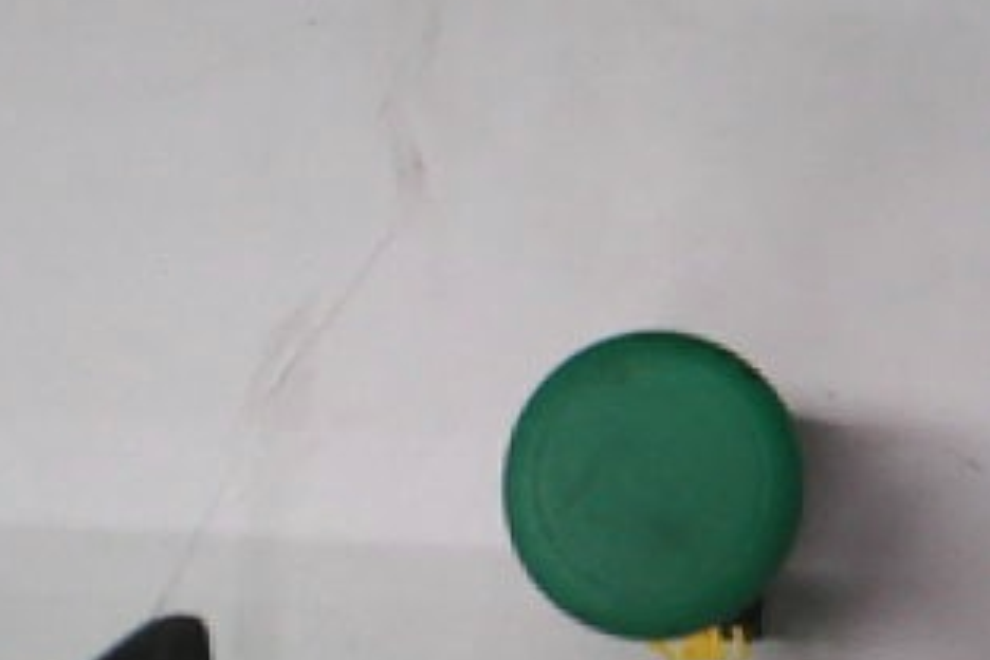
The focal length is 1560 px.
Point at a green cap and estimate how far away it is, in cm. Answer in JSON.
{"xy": [652, 490], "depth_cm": 19.5}
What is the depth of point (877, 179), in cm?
28.1
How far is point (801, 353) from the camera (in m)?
0.274
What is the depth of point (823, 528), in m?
0.267
